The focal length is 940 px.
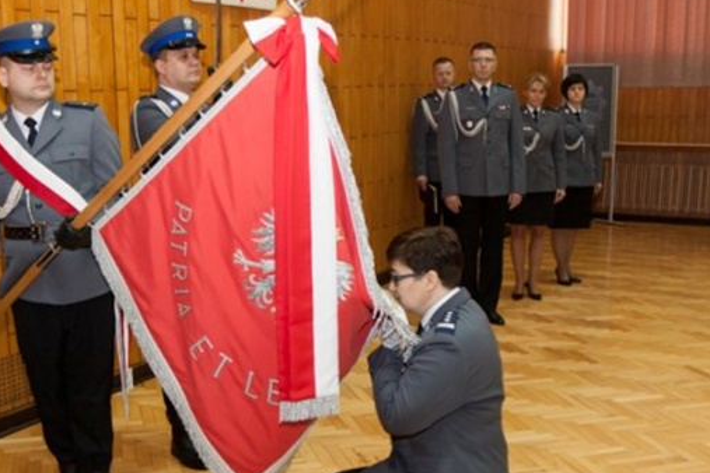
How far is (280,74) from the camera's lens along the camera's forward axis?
2.35 meters

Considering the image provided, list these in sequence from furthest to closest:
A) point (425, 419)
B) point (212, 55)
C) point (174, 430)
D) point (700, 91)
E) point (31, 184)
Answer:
1. point (700, 91)
2. point (212, 55)
3. point (174, 430)
4. point (31, 184)
5. point (425, 419)

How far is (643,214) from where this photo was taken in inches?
414

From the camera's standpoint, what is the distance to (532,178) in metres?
6.57

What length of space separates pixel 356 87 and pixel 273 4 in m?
1.08

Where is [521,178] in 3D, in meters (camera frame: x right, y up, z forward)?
(1.06, 0.37, 6.06)

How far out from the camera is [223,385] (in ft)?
8.37

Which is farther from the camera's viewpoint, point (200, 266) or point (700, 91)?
point (700, 91)

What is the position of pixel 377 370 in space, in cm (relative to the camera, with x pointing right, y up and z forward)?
(6, -35, 245)

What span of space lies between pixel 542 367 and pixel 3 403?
107 inches

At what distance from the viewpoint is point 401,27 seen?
24.3ft

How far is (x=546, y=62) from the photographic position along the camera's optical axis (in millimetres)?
10546

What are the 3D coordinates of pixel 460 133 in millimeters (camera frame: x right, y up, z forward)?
(660, 647, 5977)

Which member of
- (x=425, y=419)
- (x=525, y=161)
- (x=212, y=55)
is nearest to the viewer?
(x=425, y=419)

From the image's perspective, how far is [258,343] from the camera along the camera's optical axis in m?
2.49

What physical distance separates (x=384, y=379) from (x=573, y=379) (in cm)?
261

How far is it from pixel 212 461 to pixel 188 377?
0.24m

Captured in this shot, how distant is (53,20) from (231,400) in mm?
2430

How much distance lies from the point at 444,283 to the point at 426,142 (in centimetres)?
491

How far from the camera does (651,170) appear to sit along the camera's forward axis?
10419mm

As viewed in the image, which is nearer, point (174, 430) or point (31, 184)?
point (31, 184)

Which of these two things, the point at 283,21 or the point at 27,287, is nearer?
the point at 283,21

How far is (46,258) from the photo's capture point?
2792 millimetres
